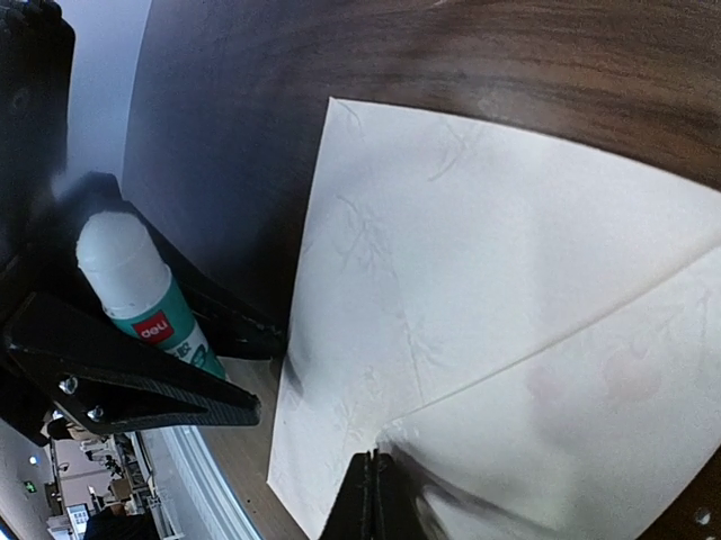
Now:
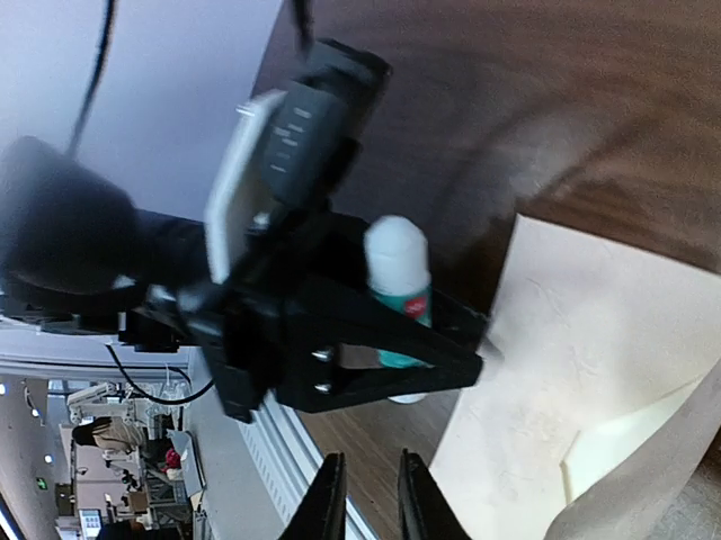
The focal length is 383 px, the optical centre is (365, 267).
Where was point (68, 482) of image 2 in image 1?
[53, 480]
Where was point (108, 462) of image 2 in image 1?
[89, 453]
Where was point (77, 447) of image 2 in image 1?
[55, 443]
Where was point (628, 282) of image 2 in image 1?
[495, 178]
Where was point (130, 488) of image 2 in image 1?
[113, 476]
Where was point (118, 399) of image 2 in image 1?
hidden
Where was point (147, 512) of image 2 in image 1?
[130, 498]
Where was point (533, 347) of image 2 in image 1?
[354, 308]
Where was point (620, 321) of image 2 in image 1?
[487, 257]
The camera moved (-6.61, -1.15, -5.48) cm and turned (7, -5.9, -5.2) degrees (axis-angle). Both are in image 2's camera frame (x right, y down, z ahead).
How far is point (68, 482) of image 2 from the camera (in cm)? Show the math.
Same point in image 1: (53, 480)
Lens distortion: too large to triangulate
Depth by eye ≈ 269.0 cm
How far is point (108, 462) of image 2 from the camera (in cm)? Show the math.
Same point in image 1: (89, 453)
Lens distortion: too large to triangulate
Depth by eye ≈ 299.4 cm
